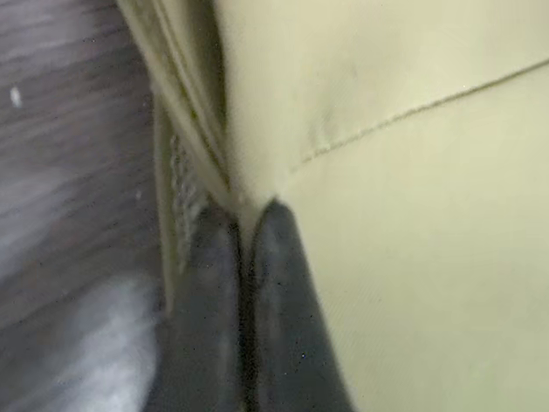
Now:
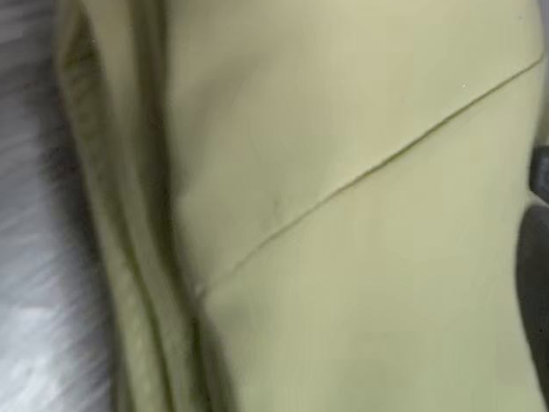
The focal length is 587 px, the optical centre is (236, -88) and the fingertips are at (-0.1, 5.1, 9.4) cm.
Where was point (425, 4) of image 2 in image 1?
out of view
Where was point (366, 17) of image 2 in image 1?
out of view
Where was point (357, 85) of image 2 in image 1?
out of view
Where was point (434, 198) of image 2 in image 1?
out of view
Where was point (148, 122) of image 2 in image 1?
[198, 11]
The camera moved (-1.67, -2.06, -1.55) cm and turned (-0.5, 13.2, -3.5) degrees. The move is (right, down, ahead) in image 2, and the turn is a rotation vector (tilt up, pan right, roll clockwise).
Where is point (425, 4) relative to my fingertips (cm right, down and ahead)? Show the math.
In image 1: out of view, so can't triangulate
Depth by eye ≈ 16.1 cm
Right of the camera = (x - centre x) · depth / focal length = (425 - 236) · 16.1 / 587 = 5.2 cm
Down from the camera = (y - centre y) · depth / focal length = (4 - (-88)) · 16.1 / 587 = 2.5 cm
From the fingertips = (right, down, depth) - fingertips = (5.2, 2.5, 16.1) - (-0.1, 5.1, 9.4) = (5.3, -2.6, 6.7) cm
If I closed now, would that point be between the fingertips? no
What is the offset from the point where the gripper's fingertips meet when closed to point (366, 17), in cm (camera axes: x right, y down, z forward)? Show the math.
In image 1: out of view, so can't triangulate
Depth by eye ≈ 14.3 cm
Right of the camera ≈ 3.2 cm
Down from the camera ≈ 2.4 cm
From the fingertips = (right, down, depth) - fingertips = (3.2, 2.4, 14.3) - (-0.1, 5.1, 9.4) = (3.3, -2.7, 4.9) cm
If I closed now, would that point be between the fingertips? no
